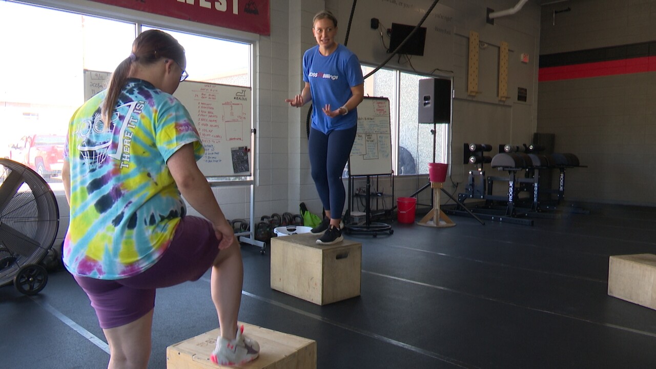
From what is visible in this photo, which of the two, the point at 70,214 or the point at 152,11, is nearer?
the point at 70,214

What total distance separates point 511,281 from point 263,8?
144 inches

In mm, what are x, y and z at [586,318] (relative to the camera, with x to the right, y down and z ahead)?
(1437, 742, 2668)

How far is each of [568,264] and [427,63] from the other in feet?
13.2

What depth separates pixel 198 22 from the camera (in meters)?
4.59

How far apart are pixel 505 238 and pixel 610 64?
18.5ft

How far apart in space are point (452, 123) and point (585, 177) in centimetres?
347

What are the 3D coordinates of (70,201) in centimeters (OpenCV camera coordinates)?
(-64, 4, 120)

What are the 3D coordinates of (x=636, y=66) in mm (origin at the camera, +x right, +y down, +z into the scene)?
(5489, -2094, 8547)

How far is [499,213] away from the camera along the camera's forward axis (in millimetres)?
6898

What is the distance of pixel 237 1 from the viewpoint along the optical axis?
4879 mm

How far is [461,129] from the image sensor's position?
782 cm

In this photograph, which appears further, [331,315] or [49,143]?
[49,143]

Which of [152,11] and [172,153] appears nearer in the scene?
[172,153]

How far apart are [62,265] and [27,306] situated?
0.85m

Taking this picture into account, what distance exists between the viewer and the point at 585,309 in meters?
2.82

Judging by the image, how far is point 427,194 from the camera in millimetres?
7379

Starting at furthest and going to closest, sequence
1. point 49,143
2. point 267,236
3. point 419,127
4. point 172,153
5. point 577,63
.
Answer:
point 577,63 → point 419,127 → point 267,236 → point 49,143 → point 172,153

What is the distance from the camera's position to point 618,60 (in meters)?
8.73

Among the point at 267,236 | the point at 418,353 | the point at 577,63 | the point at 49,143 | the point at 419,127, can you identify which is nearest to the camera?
the point at 418,353

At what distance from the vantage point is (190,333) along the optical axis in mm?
2414

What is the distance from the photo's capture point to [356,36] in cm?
604

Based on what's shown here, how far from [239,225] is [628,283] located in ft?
11.3
